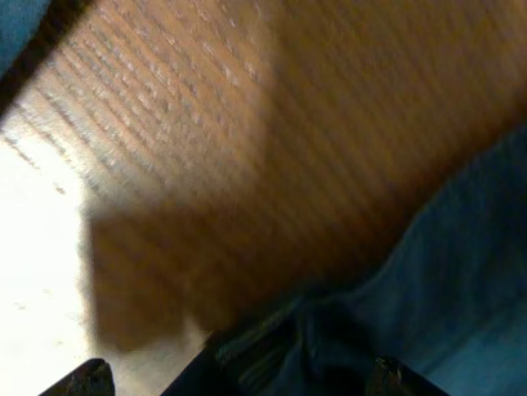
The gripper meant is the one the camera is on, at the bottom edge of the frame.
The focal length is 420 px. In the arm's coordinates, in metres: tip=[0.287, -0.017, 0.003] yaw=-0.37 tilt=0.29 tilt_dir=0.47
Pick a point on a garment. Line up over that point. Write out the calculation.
Garment: pixel (503, 302)
Spot straight below the gripper: (230, 359)
Offset right in the image ≈ 0.068 m
Offset up in the image ≈ 0.013 m
Image right, in the arm's axes = (cos(yaw), sin(yaw)) = (cos(-0.37), sin(-0.37)) = (0.932, -0.362)
Image up, in the arm's axes = (-sin(yaw), cos(yaw)) = (0.362, 0.932)
Move = offset right · image right + offset up · image up = 0.068 · (0.932, -0.362) + 0.013 · (0.362, 0.932) = (0.068, -0.013) m
New position = tip + move = (0.287, -0.017) + (0.068, -0.013) = (0.355, -0.030) m
Length of the move = √(0.068² + (-0.013)²) = 0.069 m
Lined up to begin with (within 0.02 m)? 0.069 ≥ 0.02, so no
